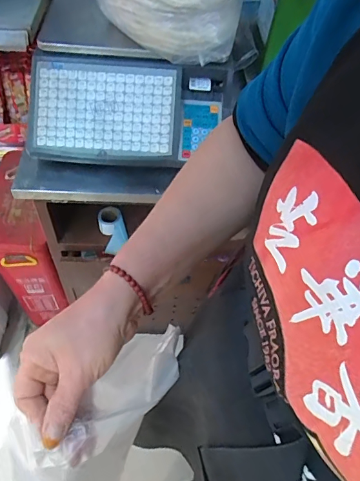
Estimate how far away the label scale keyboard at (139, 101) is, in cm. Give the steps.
Edge pixels: (30, 100), (222, 118)
Real size ≈ 33.2 cm
Size in the image = sqrt((222 - 30)^2 + (118 - 100)^2) = 193 px
Focal length ≈ 410 px
Depth = focal length * real size / size in the image = 410 * 33.2 / 193 = 70.5 cm
